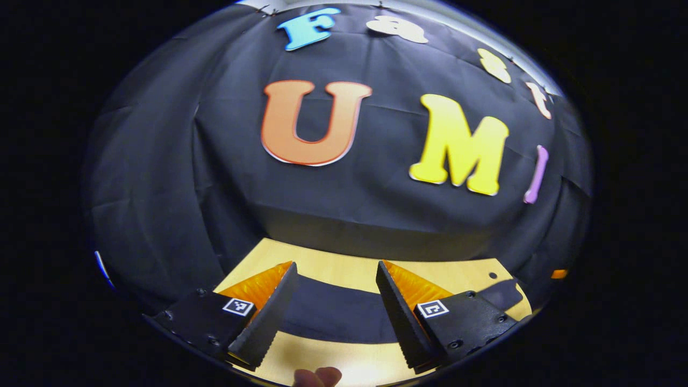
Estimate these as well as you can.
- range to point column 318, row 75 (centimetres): 35
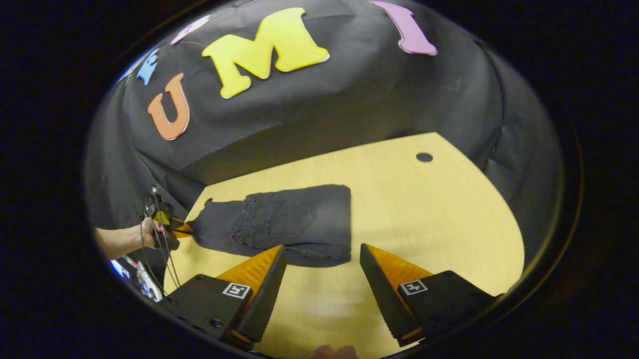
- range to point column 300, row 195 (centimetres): 36
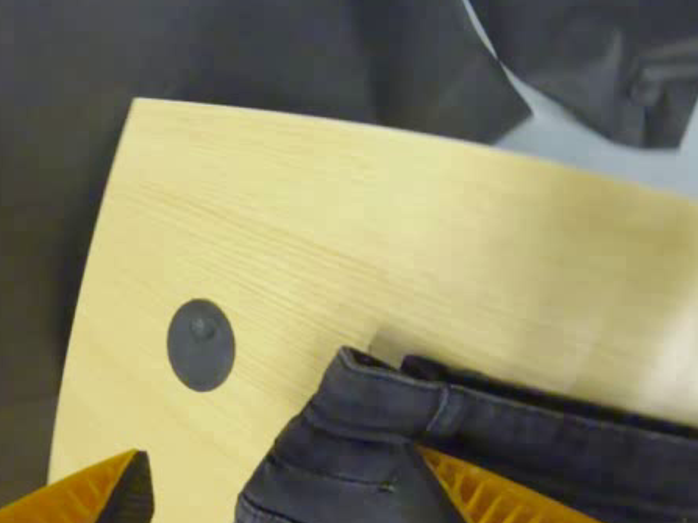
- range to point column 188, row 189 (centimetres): 28
